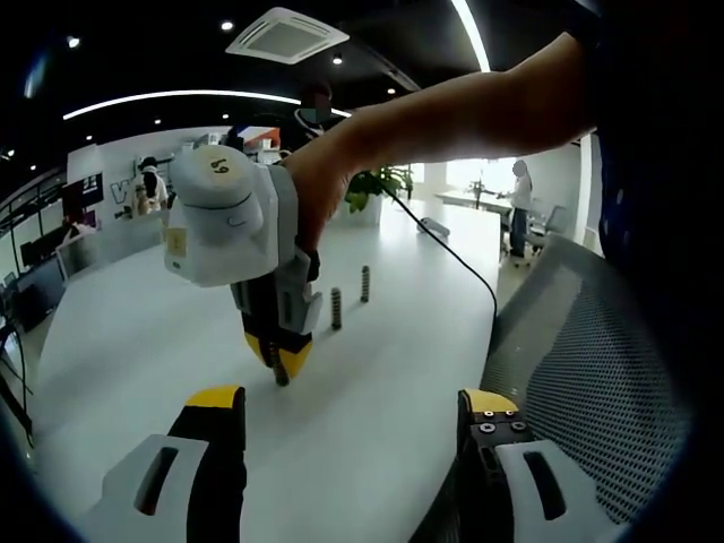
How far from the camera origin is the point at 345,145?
16.6 centimetres

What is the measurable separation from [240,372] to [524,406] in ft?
1.00

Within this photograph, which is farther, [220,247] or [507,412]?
[220,247]

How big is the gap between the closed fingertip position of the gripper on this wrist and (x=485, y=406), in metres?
0.06

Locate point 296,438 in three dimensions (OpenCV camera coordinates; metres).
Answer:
(-0.054, 0.138, 0.172)

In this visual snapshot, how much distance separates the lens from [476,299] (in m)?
0.40

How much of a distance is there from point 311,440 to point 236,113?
5994 millimetres

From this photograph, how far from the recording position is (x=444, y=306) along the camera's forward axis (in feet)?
1.26

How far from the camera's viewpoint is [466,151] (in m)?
0.18

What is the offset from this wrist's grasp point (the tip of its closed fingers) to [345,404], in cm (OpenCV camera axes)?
(-1.6, 6.2, 9.6)

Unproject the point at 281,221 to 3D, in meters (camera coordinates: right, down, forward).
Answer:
(-0.047, -0.036, 0.137)

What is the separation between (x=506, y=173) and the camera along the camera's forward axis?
3337mm

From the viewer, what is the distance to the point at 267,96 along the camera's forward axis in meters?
3.45

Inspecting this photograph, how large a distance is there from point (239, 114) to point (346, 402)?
19.591ft

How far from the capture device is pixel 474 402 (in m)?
0.08

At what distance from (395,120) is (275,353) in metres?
0.23

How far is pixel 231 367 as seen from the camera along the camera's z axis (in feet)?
0.80

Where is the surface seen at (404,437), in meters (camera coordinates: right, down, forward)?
(0.041, 0.138, 0.175)

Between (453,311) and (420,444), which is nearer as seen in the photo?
(420,444)

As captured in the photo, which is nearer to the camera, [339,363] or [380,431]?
[380,431]

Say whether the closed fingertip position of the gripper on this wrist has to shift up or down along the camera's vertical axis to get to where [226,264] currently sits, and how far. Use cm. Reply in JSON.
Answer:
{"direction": "up", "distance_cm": 6.7}

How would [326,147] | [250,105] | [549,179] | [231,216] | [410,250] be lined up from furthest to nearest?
[250,105] → [549,179] → [410,250] → [326,147] → [231,216]

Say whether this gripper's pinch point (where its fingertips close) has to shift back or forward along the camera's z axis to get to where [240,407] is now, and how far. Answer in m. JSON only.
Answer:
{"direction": "back", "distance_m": 0.032}

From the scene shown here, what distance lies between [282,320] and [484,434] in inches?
6.46

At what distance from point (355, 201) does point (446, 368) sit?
29.49 inches

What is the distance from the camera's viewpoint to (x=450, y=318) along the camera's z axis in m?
0.35

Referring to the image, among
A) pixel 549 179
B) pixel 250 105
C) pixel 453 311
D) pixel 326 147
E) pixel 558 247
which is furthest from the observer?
pixel 250 105
